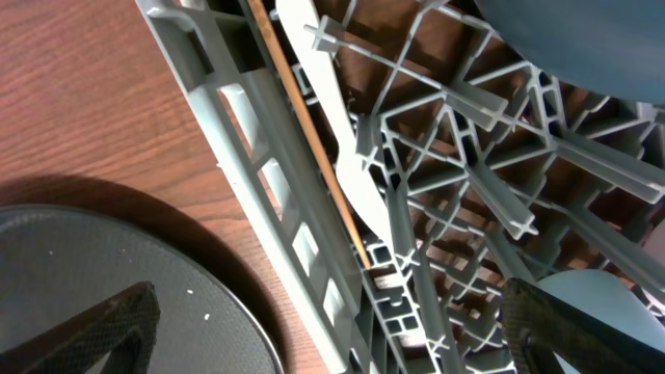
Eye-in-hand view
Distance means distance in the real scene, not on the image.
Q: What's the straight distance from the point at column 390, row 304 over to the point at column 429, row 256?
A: 0.051m.
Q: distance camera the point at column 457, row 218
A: 0.233m.
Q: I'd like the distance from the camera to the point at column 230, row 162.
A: 0.142m.
